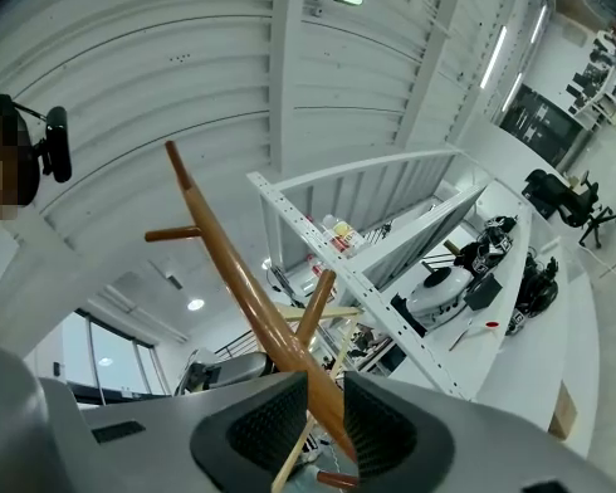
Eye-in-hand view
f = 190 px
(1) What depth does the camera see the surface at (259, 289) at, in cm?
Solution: 19.0 cm
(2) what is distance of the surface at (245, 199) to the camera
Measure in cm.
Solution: 180.5 cm
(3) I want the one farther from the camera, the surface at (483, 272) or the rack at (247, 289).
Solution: the surface at (483, 272)
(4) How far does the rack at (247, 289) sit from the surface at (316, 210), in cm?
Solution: 77.6 cm
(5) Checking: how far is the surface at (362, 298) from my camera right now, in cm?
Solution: 40.7 cm
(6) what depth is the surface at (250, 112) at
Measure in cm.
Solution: 130.9 cm
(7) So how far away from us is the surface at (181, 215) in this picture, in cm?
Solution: 145.3 cm
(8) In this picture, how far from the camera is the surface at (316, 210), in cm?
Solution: 92.4 cm
